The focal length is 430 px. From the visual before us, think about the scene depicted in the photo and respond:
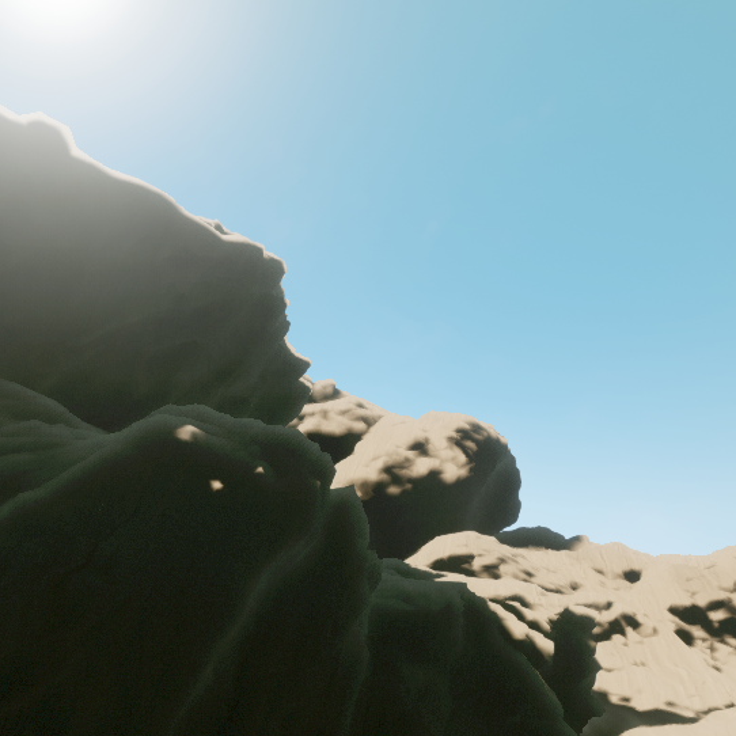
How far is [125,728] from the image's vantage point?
9.63 meters

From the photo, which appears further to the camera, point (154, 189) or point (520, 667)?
point (154, 189)

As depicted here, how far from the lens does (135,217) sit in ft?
94.2

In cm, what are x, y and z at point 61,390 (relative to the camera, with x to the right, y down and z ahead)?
(-1778, 127, 2442)

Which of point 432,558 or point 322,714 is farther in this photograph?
point 432,558

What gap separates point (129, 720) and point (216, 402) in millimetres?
28441

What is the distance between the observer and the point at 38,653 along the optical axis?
828 centimetres

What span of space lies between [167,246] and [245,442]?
1991 centimetres

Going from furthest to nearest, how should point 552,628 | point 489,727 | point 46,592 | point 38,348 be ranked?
point 552,628 → point 38,348 → point 489,727 → point 46,592

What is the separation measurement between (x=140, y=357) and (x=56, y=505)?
18310 millimetres

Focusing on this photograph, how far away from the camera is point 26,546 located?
9.54 metres

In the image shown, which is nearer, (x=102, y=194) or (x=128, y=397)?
(x=128, y=397)

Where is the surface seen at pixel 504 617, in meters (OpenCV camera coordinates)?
(8.14, 14.95, 27.40)

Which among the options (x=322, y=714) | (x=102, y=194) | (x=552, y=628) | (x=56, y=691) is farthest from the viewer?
(x=552, y=628)

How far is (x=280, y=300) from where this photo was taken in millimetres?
40252

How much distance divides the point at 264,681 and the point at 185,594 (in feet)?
17.9

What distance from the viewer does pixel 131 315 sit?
1081 inches

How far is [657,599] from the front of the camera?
5533 cm

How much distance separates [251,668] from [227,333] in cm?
2501

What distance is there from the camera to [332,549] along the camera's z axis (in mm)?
17217

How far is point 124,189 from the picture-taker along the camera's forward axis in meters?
28.7

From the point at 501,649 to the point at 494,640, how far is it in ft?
1.68

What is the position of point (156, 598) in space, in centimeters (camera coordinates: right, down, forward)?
(-506, 547, 1040)
